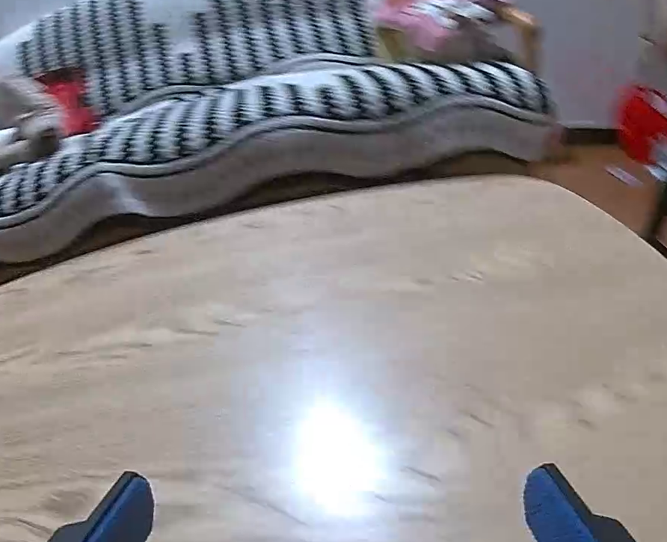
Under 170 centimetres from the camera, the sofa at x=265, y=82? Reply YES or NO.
YES
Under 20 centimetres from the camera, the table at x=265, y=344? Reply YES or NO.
NO
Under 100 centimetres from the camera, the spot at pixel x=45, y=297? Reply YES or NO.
YES
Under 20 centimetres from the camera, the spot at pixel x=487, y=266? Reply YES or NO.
NO
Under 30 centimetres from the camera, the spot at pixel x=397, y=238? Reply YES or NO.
NO
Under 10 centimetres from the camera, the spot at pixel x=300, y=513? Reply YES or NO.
NO
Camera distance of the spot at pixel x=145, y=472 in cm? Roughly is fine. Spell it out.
Twenty-seven centimetres
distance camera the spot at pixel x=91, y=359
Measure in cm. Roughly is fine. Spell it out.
Thirty-seven centimetres
